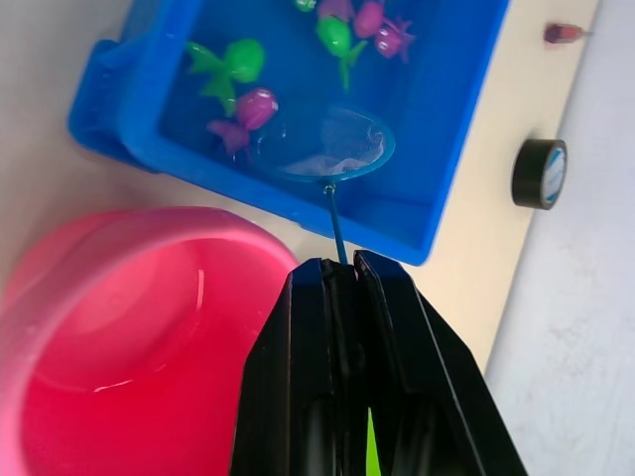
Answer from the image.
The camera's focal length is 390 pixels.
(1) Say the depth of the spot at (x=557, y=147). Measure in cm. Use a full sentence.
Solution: The spot at (x=557, y=147) appears at a camera distance of 48.1 centimeters.
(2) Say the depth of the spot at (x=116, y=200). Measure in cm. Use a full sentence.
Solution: The spot at (x=116, y=200) appears at a camera distance of 16.8 centimeters.
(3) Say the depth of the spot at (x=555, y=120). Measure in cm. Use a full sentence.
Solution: The spot at (x=555, y=120) appears at a camera distance of 55.5 centimeters.
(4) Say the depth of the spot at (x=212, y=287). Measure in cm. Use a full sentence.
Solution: The spot at (x=212, y=287) appears at a camera distance of 18.7 centimeters.
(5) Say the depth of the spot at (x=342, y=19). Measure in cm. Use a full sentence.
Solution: The spot at (x=342, y=19) appears at a camera distance of 21.5 centimeters.
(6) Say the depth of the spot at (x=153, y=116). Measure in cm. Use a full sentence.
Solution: The spot at (x=153, y=116) appears at a camera distance of 11.0 centimeters.
